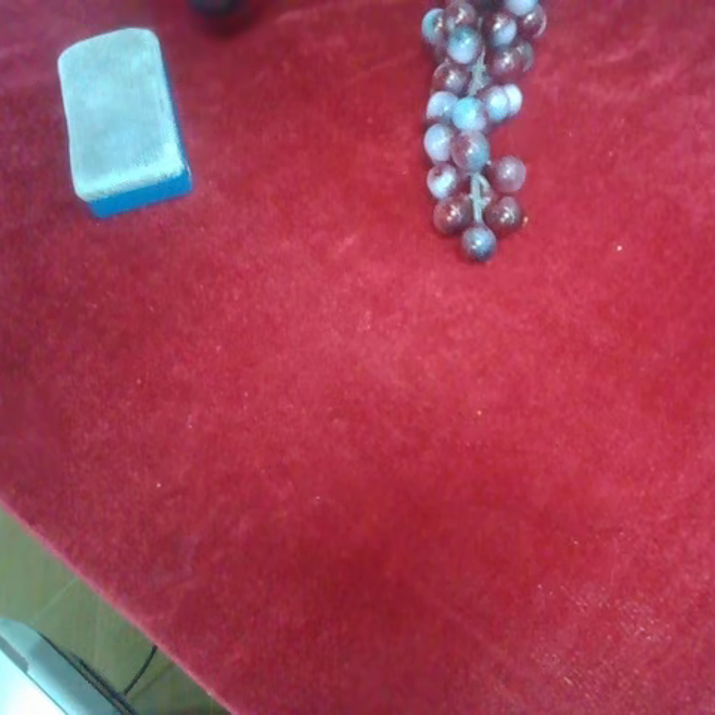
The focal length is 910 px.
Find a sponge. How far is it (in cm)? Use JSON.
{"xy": [125, 149], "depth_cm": 46.3}
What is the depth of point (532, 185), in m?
0.459
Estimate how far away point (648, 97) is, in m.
0.484
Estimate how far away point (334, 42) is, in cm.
52.3
